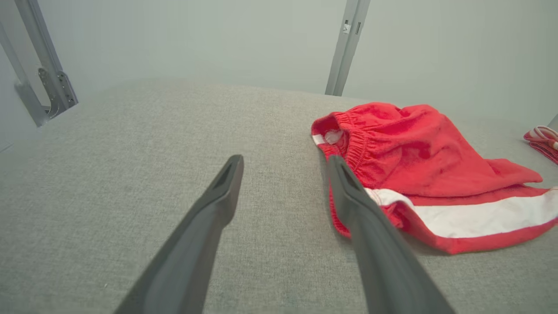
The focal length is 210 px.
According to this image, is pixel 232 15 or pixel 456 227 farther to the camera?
pixel 232 15

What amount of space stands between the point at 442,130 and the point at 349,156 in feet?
0.48

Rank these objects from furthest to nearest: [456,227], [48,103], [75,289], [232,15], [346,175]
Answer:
[48,103] → [232,15] → [456,227] → [75,289] → [346,175]

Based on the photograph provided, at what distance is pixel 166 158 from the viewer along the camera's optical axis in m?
0.25

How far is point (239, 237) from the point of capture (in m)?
0.19

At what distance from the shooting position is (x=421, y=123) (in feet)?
0.80

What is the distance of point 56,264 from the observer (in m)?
0.15

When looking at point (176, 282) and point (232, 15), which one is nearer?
point (176, 282)

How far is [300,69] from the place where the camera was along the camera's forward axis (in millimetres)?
741

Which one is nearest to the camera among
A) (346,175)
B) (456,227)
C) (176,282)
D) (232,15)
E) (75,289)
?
(176,282)

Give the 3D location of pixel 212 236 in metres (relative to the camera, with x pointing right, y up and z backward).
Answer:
(-0.022, -0.029, -0.072)

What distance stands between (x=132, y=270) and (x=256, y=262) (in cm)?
9.5

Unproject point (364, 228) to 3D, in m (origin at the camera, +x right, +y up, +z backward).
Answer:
(0.029, -0.026, -0.070)

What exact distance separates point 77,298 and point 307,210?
193 millimetres

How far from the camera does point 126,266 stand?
159 millimetres

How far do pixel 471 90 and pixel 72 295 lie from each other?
3.721ft

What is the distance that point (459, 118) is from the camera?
46.2 centimetres

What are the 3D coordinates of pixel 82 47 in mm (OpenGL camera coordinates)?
(-671, 353, -694)

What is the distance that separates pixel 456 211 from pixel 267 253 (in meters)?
0.21

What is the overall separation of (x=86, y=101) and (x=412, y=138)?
1.627ft

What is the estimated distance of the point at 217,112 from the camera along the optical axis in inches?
13.32

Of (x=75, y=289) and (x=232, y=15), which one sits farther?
(x=232, y=15)

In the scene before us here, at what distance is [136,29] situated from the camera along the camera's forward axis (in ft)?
2.18
